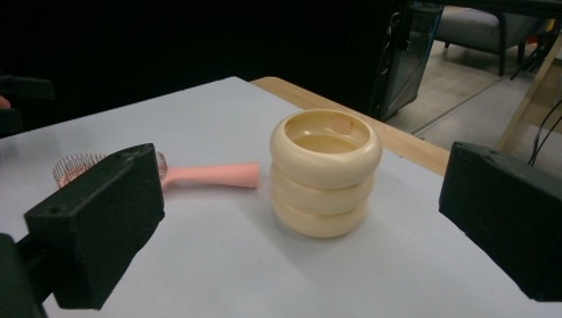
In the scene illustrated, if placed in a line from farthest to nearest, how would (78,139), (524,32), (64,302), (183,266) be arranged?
1. (524,32)
2. (78,139)
3. (183,266)
4. (64,302)

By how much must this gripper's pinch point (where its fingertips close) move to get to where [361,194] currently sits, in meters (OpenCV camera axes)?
(0.064, 0.025, 0.146)

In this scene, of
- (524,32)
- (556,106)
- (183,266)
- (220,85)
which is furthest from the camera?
(524,32)

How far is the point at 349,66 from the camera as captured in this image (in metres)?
1.46

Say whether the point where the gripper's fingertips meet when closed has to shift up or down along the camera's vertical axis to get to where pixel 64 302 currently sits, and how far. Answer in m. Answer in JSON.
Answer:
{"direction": "down", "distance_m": 0.024}

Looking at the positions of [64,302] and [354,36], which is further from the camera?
[354,36]

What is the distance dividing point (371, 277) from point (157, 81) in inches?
28.70

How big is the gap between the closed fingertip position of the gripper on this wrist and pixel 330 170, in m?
0.12

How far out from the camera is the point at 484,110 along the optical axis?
209.0 cm

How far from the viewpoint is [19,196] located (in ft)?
1.07

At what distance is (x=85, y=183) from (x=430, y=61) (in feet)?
11.62

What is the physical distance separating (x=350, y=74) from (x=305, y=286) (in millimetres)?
1394

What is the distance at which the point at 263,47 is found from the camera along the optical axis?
1.04m

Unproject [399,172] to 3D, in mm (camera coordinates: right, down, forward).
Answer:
(153, 18, 371)

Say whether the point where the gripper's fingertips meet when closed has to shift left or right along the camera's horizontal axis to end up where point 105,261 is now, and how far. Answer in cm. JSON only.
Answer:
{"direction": "left", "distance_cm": 4.8}

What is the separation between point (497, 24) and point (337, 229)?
325.9cm

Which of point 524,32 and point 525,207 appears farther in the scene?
point 524,32

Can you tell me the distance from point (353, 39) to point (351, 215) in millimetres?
1286

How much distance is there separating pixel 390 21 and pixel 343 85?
0.36m

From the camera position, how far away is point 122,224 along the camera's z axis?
6.9 cm

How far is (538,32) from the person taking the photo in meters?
2.86

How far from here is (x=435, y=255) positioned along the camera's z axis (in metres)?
0.27

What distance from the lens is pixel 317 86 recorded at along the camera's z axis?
144.2 centimetres

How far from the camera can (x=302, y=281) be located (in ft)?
0.82

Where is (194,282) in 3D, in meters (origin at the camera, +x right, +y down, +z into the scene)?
(-0.074, 0.107, 0.247)

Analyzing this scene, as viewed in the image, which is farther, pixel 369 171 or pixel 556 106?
pixel 556 106

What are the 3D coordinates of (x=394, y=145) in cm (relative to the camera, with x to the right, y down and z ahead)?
(18.0, -2.2, 45.5)
